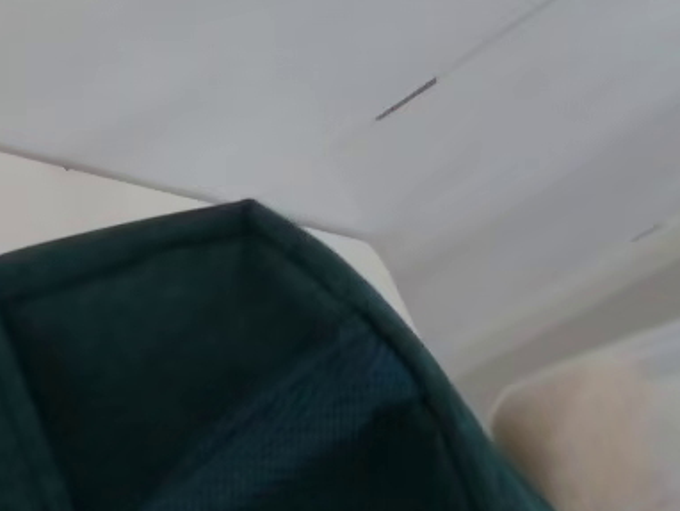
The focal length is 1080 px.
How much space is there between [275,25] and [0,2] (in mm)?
137

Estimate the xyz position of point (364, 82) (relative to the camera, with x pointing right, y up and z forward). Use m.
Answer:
(0.013, 0.094, 0.591)

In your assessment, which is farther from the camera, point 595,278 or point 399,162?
point 595,278

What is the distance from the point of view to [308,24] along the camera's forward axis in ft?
1.671

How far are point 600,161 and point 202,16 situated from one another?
0.552 metres

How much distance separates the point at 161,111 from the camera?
52.4 cm

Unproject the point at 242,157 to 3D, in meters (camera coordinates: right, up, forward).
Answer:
(-0.055, 0.056, 0.613)

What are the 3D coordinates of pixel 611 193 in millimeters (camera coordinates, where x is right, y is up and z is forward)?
(260, 60, 1055)

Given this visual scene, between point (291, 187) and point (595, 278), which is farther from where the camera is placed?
point (595, 278)

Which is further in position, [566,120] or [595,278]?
[595,278]

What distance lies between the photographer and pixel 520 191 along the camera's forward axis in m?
0.911

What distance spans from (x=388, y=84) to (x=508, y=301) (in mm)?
771

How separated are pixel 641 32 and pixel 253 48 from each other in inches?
12.13

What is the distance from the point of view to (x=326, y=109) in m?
0.602

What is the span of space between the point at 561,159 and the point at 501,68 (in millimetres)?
244

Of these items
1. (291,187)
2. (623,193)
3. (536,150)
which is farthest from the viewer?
(623,193)

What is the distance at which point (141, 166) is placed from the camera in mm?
568

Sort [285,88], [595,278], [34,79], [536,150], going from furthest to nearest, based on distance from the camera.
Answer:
[595,278], [536,150], [285,88], [34,79]

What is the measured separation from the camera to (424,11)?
1.797 ft

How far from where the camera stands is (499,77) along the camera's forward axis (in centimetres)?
66.7

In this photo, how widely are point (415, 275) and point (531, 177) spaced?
0.175 metres

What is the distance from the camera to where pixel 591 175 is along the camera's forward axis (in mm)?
966

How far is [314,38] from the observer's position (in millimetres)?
522
